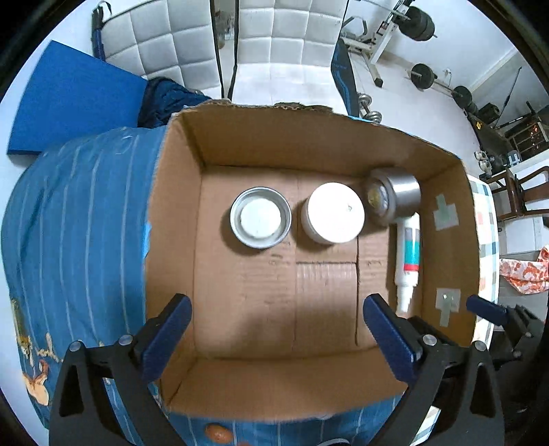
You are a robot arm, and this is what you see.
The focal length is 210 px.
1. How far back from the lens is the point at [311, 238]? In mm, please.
245 mm
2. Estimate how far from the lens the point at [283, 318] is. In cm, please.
23 cm
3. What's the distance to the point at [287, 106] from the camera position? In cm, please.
15 cm
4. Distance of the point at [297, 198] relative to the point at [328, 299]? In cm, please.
13 cm
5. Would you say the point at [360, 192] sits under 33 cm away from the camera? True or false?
true
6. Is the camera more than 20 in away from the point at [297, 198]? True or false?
false
